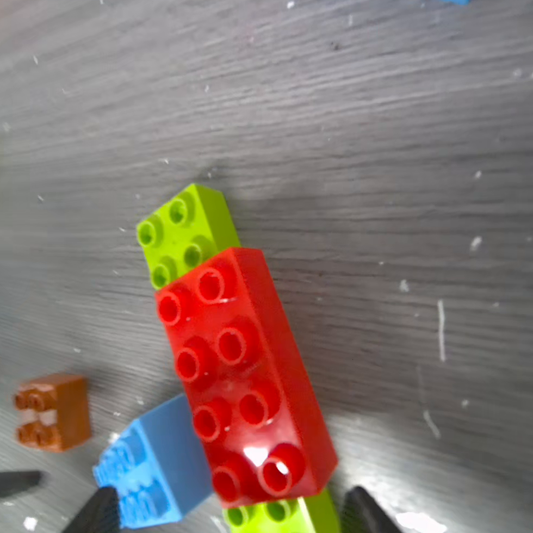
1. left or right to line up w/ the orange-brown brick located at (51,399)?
Left.
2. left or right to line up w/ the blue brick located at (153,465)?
Left.
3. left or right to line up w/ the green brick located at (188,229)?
Left.
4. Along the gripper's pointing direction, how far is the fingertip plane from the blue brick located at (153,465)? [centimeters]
1.7 cm.
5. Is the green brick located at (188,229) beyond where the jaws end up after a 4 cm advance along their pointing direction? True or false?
True.
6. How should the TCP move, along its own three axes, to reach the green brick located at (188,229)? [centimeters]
Left by 1.8 cm, up by 4.9 cm, forward by 6.3 cm.
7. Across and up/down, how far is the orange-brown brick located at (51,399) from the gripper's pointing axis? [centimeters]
Left by 9.4 cm, down by 3.7 cm.
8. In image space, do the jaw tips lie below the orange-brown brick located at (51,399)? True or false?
True.
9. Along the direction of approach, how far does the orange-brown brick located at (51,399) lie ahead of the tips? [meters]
0.078 m.
